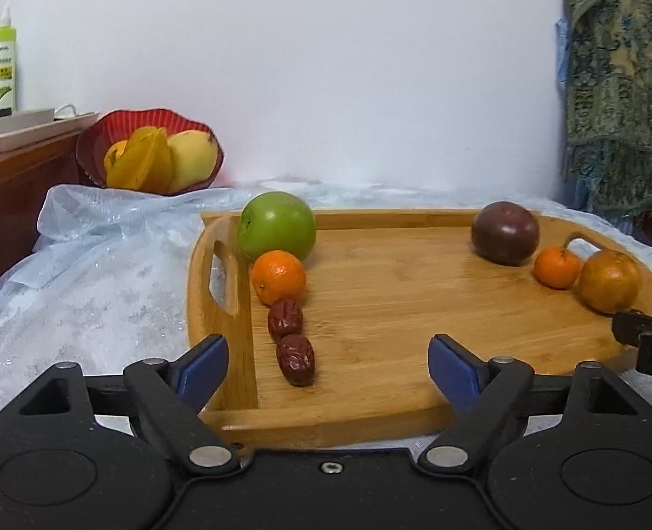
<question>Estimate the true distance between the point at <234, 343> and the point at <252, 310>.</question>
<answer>About 51 mm.</answer>
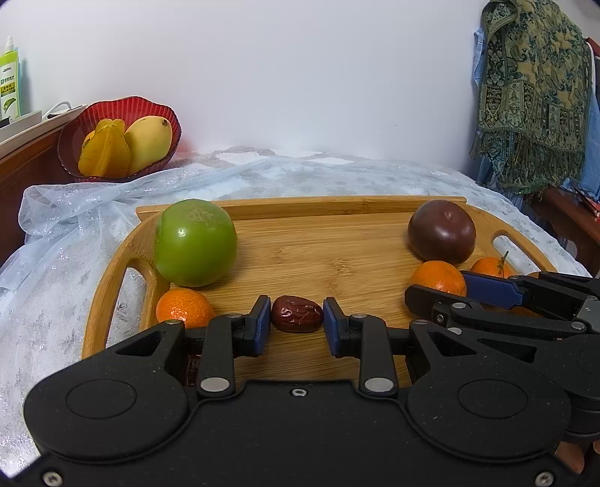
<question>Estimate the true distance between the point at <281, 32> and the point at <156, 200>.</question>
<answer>About 408 mm.</answer>
